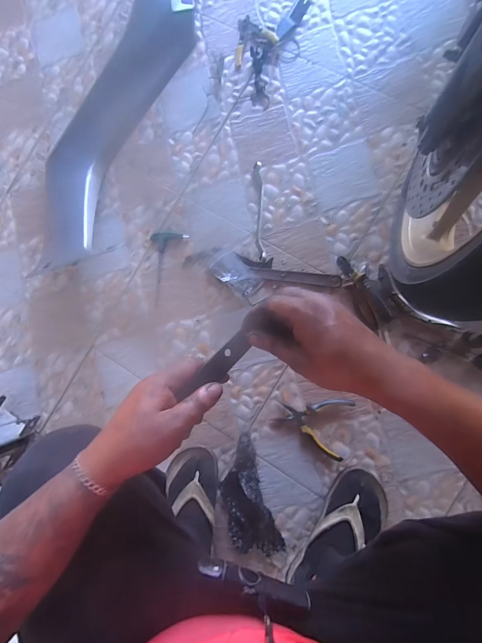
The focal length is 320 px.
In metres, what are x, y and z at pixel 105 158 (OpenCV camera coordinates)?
(-0.321, -0.385, 0.744)

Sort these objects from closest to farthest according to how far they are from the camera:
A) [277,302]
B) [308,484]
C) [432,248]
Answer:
[277,302] < [432,248] < [308,484]

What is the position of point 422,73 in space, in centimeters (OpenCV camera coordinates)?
(38.5, -52.8, 66.9)

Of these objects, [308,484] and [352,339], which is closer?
[352,339]

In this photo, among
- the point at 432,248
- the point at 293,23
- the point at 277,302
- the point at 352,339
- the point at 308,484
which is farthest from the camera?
the point at 293,23

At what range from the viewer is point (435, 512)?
60.0 centimetres

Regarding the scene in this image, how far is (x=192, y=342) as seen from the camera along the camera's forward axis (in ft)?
2.250

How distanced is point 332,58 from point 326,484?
0.923 metres

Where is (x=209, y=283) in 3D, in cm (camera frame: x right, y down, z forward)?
(-6.8, -8.2, 68.2)

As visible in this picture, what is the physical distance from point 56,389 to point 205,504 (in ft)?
1.391

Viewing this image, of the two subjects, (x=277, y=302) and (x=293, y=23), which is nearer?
(x=277, y=302)

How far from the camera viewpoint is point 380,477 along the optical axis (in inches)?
24.90

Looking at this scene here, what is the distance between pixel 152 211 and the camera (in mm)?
727

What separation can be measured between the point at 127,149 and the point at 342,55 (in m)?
0.532

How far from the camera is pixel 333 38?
2.322 feet

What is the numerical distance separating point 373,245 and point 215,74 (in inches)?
21.37

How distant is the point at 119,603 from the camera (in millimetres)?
332

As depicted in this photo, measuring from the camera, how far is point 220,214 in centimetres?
71.0

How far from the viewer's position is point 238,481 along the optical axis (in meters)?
0.632

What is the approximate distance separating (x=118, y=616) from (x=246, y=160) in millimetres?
787

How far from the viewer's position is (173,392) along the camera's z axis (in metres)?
0.301

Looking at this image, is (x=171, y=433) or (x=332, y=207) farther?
(x=332, y=207)

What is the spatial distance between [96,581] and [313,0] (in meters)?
1.119
